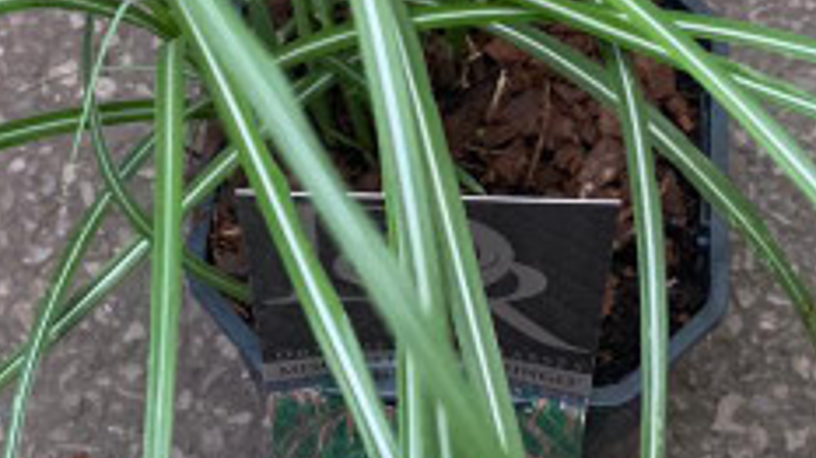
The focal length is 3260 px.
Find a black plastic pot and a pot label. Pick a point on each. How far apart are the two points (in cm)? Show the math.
Black plastic pot: at (604, 400), depth ≈ 98.9 cm
Pot label: at (523, 319), depth ≈ 97.2 cm
Difference across the image ≈ 3.7 cm
Depth difference = 98.9 − 97.2 = 1.7 cm
Total distance = √(difference across the image² + depth difference²) = √(3.7² + 1.7²) = 4.1 cm
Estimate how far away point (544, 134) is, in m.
1.022
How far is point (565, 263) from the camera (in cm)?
94.4
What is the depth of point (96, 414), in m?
1.151
